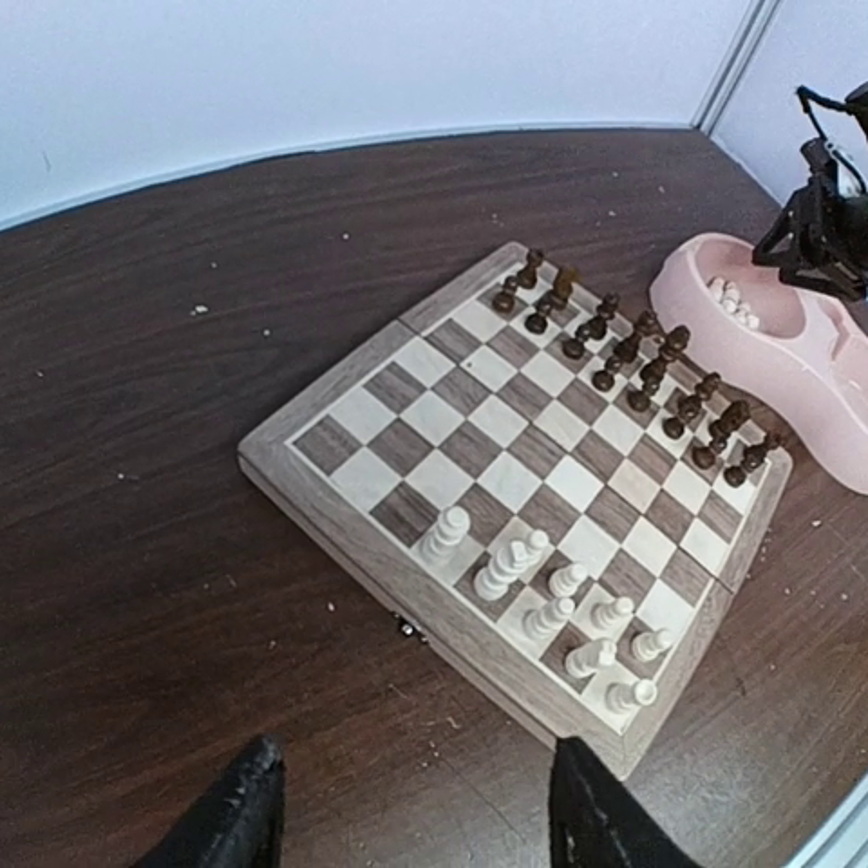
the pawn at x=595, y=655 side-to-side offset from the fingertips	right by 9.2 cm
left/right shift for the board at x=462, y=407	right by 2.7 cm
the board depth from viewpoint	38.1 cm
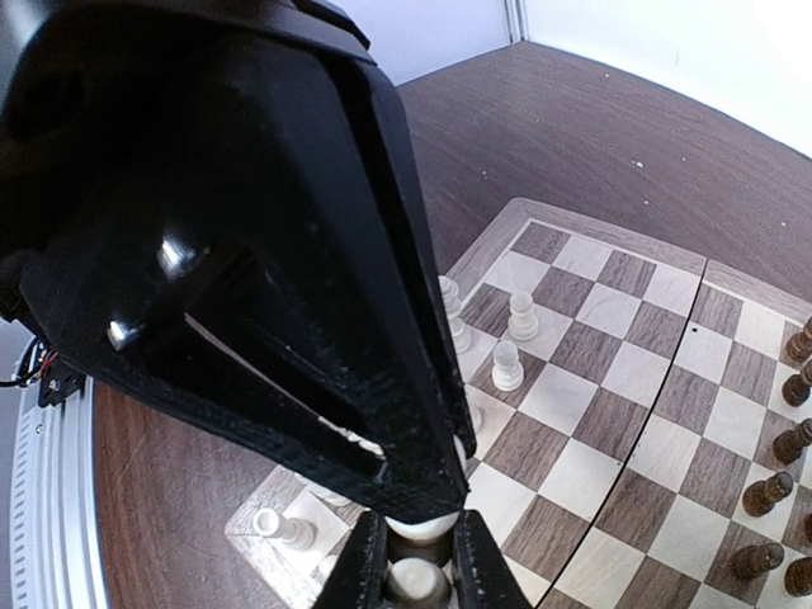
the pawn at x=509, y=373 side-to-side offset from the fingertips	right by 4.4 cm
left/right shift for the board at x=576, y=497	right by 6.9 cm
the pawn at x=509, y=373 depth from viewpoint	19.9 cm
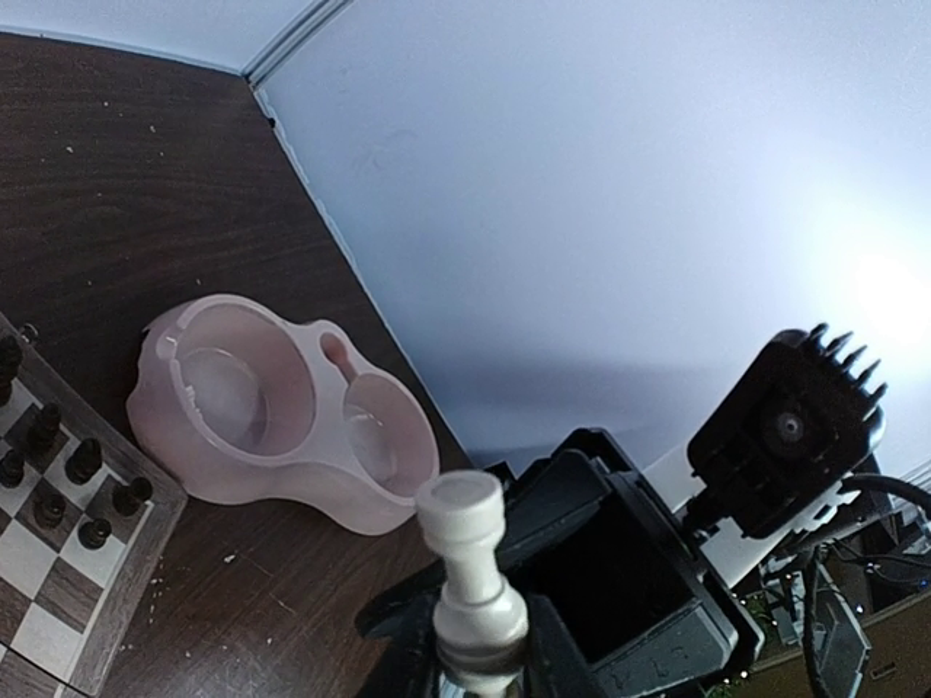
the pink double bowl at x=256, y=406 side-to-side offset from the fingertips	left by 18.6 cm
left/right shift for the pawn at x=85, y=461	left by 20.1 cm
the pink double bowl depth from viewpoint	37.4 cm
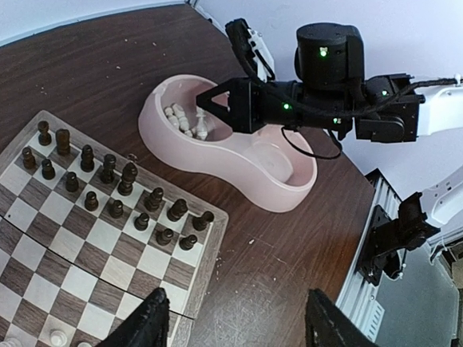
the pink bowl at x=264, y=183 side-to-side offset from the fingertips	right by 3.7 cm
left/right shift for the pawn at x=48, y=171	left by 20.4 cm
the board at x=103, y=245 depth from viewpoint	25.0 cm
